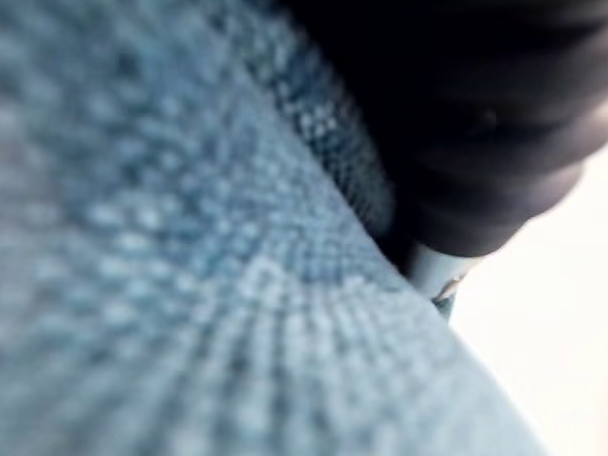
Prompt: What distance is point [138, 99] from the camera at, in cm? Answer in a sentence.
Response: In camera coordinates, point [138, 99] has a depth of 7.6 cm.

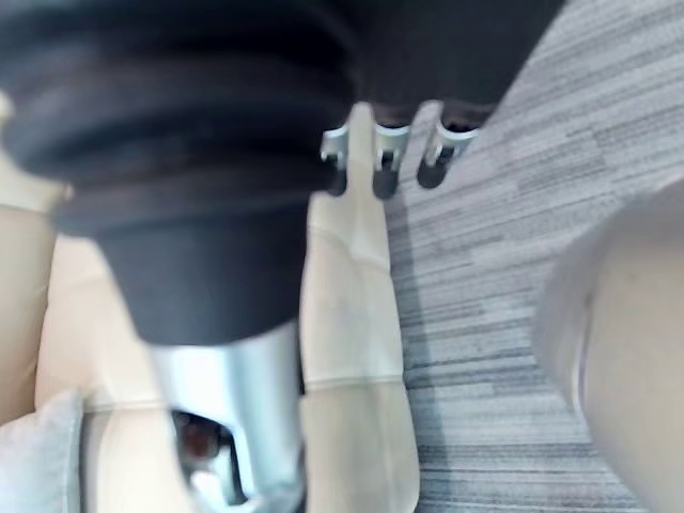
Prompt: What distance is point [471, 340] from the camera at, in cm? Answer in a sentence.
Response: In camera coordinates, point [471, 340] has a depth of 60.7 cm.

